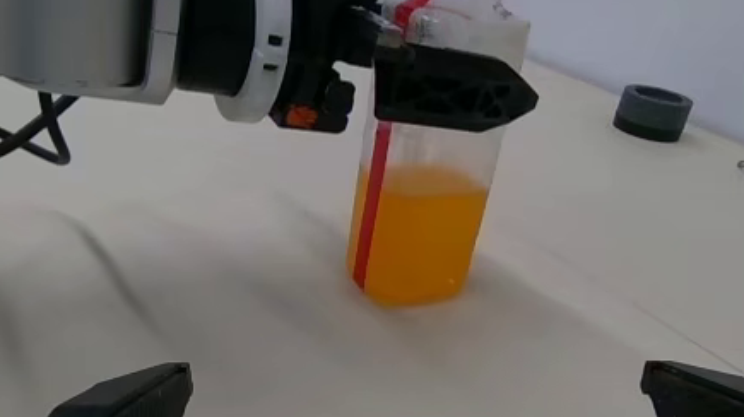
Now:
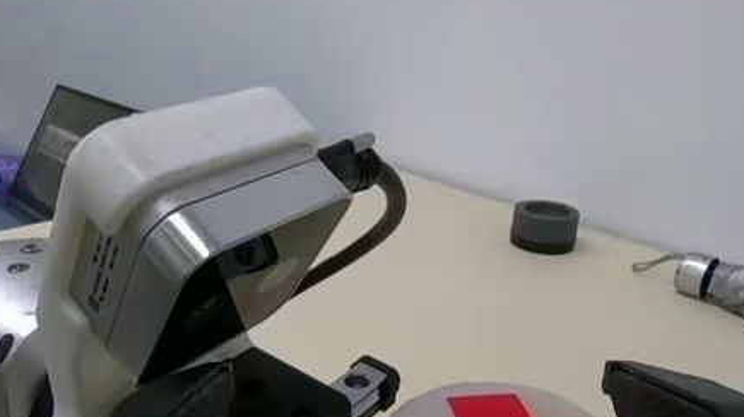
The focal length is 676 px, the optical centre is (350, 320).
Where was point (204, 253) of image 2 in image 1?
out of view
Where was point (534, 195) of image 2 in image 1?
[649, 84]
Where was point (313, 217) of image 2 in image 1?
out of view
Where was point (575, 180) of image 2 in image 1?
[697, 73]
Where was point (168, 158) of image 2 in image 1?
out of view
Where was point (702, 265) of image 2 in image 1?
out of view
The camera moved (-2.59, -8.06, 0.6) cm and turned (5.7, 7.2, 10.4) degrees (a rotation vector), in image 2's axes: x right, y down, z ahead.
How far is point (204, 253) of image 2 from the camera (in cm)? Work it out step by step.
Same point in image 1: out of view, so can't triangulate
Estimated depth ≈ 10.8 cm
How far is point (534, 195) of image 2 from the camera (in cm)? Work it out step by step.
Same point in image 1: (649, 84)
Lens distortion: small
With the camera's turn undone = (649, 84) rotated by (-5.7, -7.2, -10.4) degrees = (508, 126)
Shift in y = 126 - 195 = -69 px
Pixels from centre = 126 - 320 = -194 px
Depth = (focal length × move down - pixels from centre × move ahead) / shift = (676 × (-8.06) - (-194) × 0.6) / (-69) = (-5448.56 - (-116.4)) / (-69) = -5332.16 / (-69) = 77.3 cm
